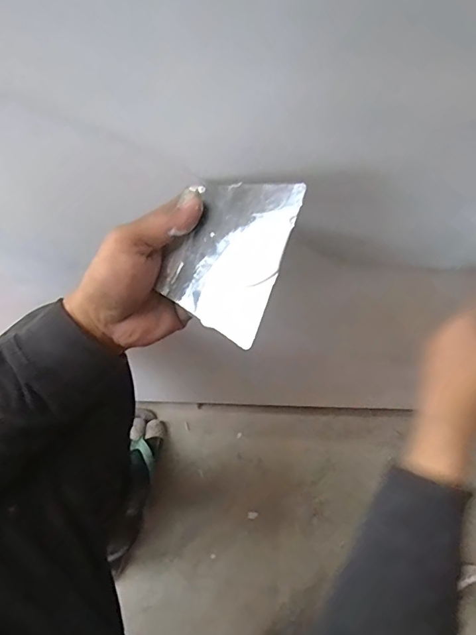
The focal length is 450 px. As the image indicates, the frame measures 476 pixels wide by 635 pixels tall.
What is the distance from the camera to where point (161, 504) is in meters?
0.78

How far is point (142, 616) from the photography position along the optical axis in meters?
0.71

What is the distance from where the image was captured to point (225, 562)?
740 millimetres

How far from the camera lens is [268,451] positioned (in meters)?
0.81

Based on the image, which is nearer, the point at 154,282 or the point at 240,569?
the point at 154,282

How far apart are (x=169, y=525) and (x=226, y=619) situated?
166mm

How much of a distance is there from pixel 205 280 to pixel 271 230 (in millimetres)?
59

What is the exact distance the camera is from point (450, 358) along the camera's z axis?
1.025ft

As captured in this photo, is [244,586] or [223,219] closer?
[223,219]

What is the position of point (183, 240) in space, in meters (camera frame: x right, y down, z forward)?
(-0.040, -0.057, 0.331)

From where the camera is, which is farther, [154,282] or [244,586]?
[244,586]

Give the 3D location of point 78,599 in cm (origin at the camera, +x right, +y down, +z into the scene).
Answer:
(-15.7, 27.8, 44.0)

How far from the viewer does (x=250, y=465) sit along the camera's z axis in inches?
31.67

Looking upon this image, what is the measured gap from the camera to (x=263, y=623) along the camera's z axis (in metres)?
0.70

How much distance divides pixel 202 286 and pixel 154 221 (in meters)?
0.06

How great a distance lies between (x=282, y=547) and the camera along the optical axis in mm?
747

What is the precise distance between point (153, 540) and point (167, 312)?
0.56 metres

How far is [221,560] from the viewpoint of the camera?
29.18 inches

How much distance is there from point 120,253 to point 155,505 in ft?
2.00

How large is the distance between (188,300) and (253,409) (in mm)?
547

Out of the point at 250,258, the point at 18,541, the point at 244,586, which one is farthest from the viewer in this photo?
the point at 244,586

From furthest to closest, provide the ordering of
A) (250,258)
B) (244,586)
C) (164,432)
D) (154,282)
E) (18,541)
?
1. (164,432)
2. (244,586)
3. (18,541)
4. (154,282)
5. (250,258)

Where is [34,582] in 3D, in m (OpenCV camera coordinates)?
(-0.194, 0.253, 0.426)
